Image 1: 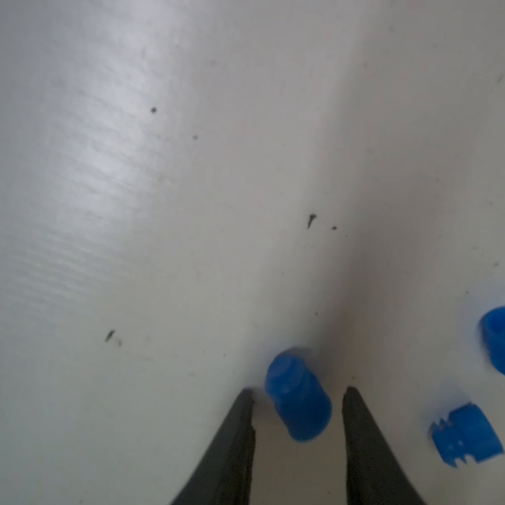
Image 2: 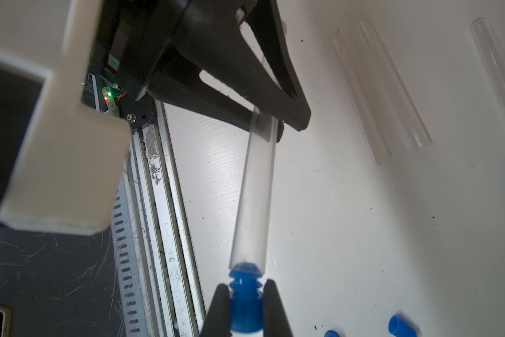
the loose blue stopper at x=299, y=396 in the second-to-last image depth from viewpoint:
3 inches
